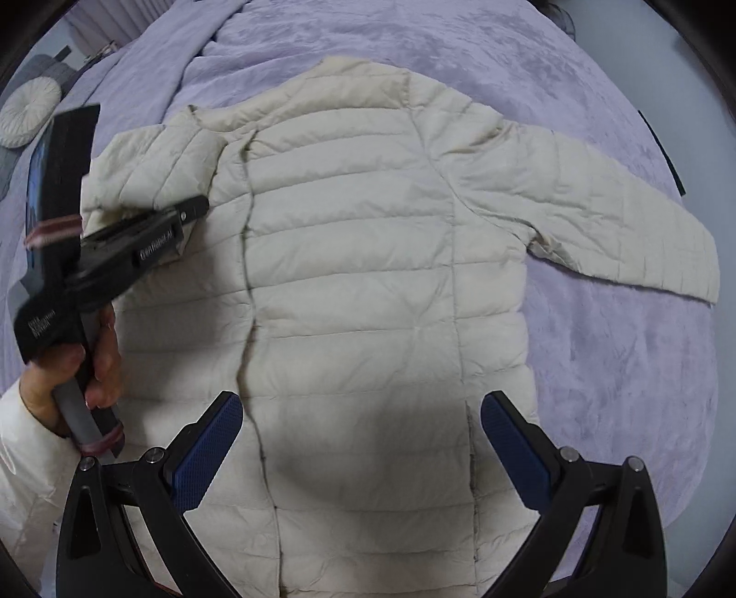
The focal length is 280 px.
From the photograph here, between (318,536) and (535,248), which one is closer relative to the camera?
(318,536)

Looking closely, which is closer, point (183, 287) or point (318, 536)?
point (318, 536)

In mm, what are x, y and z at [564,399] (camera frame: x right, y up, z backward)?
(160, -68, -175)

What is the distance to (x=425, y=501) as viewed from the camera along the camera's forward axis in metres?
0.142

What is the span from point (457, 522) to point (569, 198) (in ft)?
0.858

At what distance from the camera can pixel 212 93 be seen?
0.838 feet

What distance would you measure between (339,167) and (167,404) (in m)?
0.226

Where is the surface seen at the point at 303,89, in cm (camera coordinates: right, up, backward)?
(-5.5, 21.2, -20.3)

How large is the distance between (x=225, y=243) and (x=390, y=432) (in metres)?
0.178

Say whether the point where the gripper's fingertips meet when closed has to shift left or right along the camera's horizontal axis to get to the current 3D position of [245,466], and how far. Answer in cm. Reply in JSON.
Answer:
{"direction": "left", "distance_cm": 7.9}

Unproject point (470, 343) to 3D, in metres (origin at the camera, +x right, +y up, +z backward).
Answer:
(0.070, -0.019, -0.172)

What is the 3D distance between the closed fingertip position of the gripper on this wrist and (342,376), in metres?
0.044

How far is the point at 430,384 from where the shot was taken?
0.166 m

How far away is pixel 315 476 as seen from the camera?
155 millimetres

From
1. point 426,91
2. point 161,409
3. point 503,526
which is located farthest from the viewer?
point 426,91

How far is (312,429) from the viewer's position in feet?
0.532

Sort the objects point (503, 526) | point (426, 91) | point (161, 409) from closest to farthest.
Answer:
point (503, 526), point (161, 409), point (426, 91)

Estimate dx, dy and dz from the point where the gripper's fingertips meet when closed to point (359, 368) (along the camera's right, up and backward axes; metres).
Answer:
(-0.003, 0.003, -0.043)

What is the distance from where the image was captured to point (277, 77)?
238mm

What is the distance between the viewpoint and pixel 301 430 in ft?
0.534

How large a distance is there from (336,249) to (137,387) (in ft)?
0.639

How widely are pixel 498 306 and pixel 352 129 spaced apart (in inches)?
7.34

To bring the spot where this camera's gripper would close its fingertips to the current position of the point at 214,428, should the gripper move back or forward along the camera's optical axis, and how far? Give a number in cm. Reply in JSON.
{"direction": "back", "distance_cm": 4.5}

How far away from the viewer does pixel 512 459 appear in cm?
7.6

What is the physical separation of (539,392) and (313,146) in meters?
0.267

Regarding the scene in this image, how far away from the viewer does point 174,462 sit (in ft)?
0.200
